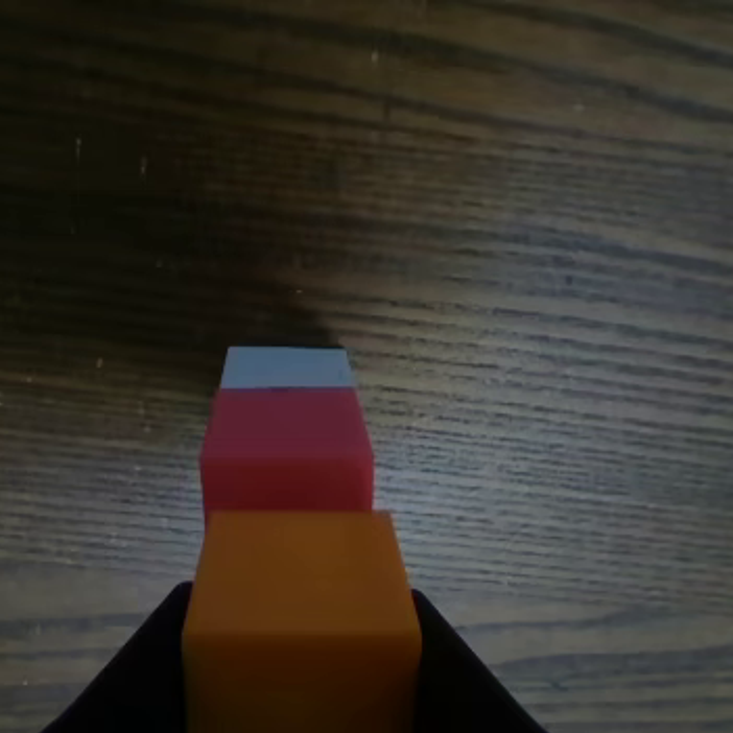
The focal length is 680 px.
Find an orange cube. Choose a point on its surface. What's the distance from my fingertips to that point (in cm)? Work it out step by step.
Where the fingertips would meet: pixel (291, 628), depth: about 9.6 cm
Orange cube: pixel (301, 633), depth: about 7.6 cm
Forward = object depth - fingertip depth = 7.6 - 9.6 = -2.0 cm
Right of the fingertips: about 0.1 cm
Down from the fingertips: about -0.7 cm
Total distance = sqrt(forward^2 + right^2 + down^2) = sqrt((-2.0)^2 + 0.1^2 + (-0.7)^2) = 2.1 cm
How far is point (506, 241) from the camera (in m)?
0.142
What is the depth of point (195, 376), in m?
0.150
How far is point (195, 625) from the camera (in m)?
0.077
